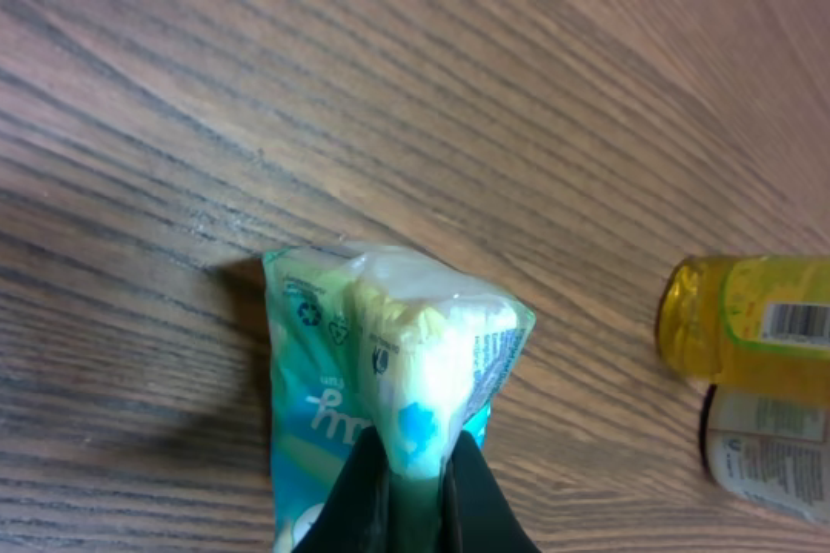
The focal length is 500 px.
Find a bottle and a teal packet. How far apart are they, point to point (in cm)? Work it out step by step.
Bottle: pixel (798, 329), depth ≈ 18.6 cm
Teal packet: pixel (320, 277), depth ≈ 10.1 cm
Difference in the image plane ≈ 16.2 cm
Depth difference = 18.6 − 10.1 = 8.5 cm
Total distance = √(difference in the image plane² + depth difference²) = √(16.2² + 8.5²) = 18.3 cm
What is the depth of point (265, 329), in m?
0.130
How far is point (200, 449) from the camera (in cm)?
12.1
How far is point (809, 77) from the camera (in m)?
0.324
